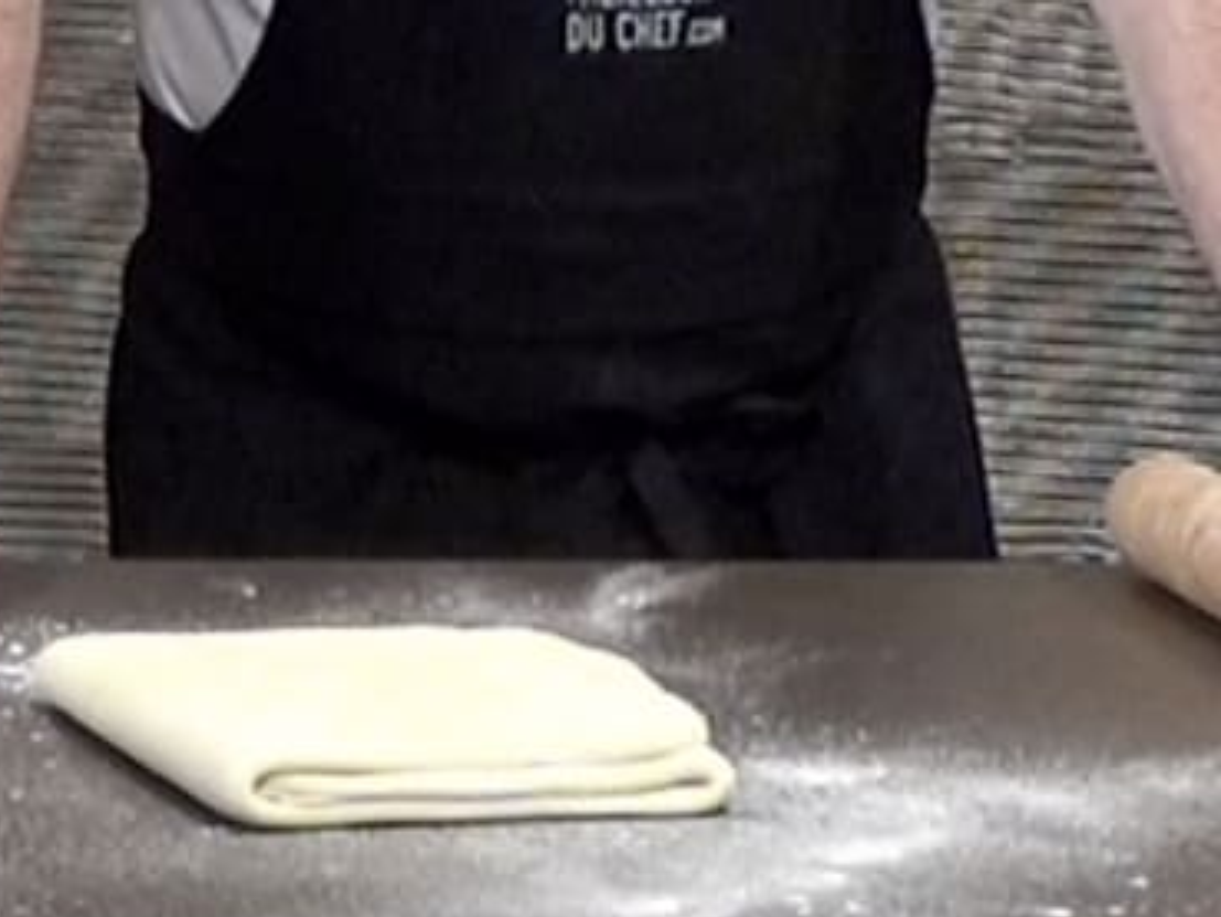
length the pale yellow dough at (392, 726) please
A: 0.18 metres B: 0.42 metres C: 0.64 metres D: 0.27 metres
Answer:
D: 0.27 metres
